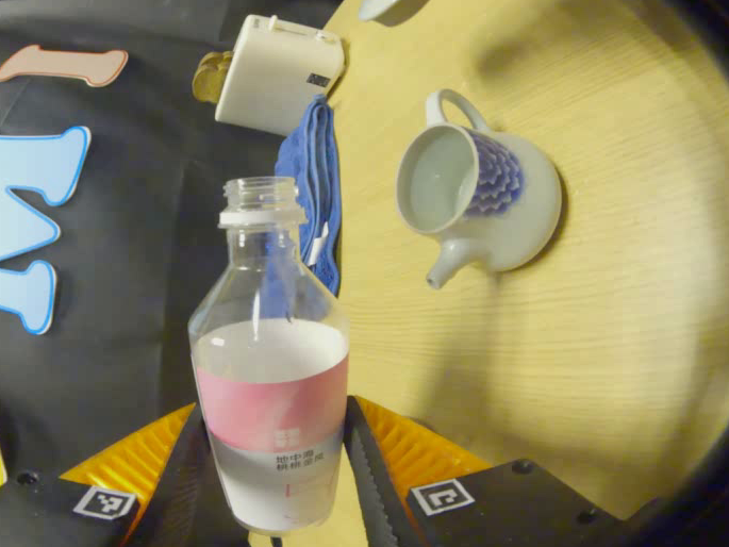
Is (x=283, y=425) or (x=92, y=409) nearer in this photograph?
(x=283, y=425)

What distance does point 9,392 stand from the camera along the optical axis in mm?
269

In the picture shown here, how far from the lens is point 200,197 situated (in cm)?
48.6

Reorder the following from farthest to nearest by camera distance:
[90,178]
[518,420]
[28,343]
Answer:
[90,178] > [28,343] > [518,420]

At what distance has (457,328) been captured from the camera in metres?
0.24

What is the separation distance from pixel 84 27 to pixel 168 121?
1.469 ft

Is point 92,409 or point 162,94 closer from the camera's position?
point 92,409

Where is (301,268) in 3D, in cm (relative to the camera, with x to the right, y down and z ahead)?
(-2.2, -0.2, 11.6)

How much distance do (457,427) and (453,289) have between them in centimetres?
11.2

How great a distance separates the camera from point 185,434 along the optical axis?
102 millimetres

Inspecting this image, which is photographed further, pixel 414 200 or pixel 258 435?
pixel 414 200

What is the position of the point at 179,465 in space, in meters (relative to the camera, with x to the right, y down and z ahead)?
(-0.053, 0.072, 0.081)

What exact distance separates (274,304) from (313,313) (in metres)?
0.01

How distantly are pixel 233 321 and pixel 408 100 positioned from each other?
0.32 metres

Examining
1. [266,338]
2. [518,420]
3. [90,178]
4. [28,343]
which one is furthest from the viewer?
[90,178]

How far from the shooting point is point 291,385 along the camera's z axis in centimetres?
10.1

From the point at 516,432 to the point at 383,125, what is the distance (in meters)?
0.35

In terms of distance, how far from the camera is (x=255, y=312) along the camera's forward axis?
4.04 inches

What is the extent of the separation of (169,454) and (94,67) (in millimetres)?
763

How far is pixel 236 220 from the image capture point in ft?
0.33

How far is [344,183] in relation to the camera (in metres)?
0.42

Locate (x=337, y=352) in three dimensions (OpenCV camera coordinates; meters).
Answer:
(-0.008, 0.031, 0.114)

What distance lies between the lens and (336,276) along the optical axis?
1.310 feet
